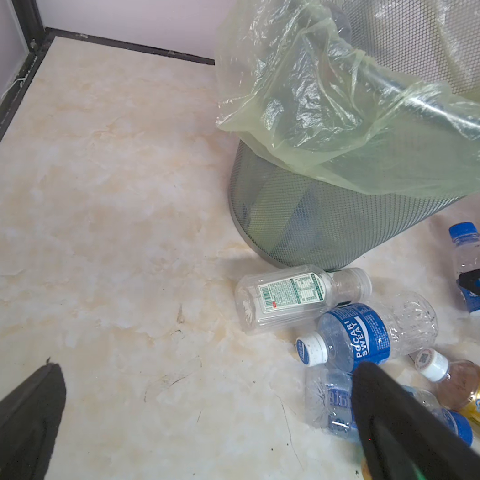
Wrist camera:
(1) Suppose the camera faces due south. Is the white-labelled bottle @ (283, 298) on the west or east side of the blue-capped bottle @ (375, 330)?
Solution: East
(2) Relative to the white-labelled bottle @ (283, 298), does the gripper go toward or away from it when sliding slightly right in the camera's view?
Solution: Toward
